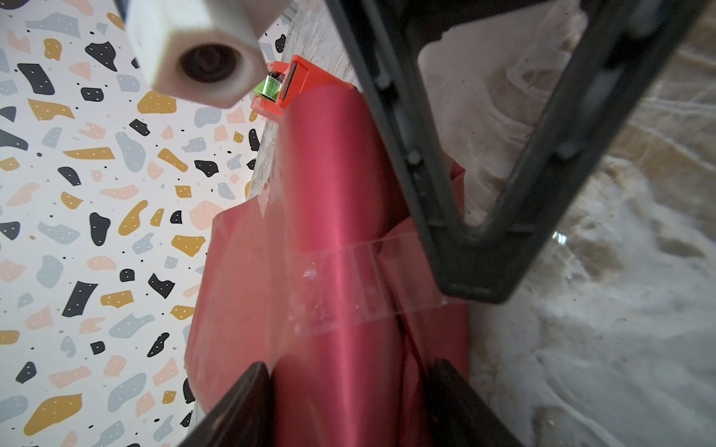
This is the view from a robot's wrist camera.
[request] How far into the scene is the spot at pixel (x=640, y=282), counting from the camera? (Unit: metres) Number only.
[reply] 0.080
[request] How far into the scene is the spot at pixel (x=271, y=97), counting from the camera? (Unit: metres) Number only.
[reply] 0.278
[request] How far into the scene is the spot at pixel (x=301, y=133), counting from the camera? (Unit: metres) Number only.
[reply] 0.086
[request] How far into the scene is the spot at pixel (x=83, y=279), counting from the camera? (Unit: metres) Number only.
[reply] 0.408
[request] How far into the scene is the spot at pixel (x=95, y=403), counting from the camera? (Unit: metres) Number only.
[reply] 0.409
[request] How far into the scene is the spot at pixel (x=84, y=312), counting from the camera? (Unit: metres) Number only.
[reply] 0.407
[request] does the camera sit more than 0.2 m from the spot at pixel (x=567, y=327)
Reply YES or NO.
[reply] NO.
